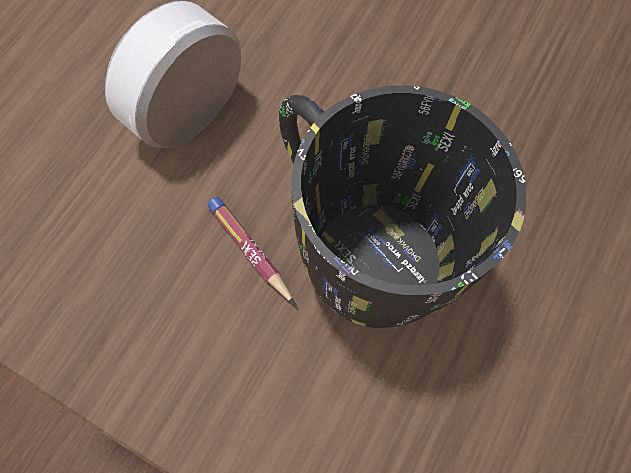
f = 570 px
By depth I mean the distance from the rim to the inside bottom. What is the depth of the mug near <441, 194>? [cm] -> 11
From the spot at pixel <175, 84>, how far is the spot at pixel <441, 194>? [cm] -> 16
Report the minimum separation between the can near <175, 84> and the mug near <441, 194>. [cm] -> 6
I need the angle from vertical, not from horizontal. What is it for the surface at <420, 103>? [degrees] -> 0
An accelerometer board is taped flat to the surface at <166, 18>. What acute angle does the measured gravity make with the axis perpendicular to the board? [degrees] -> 11
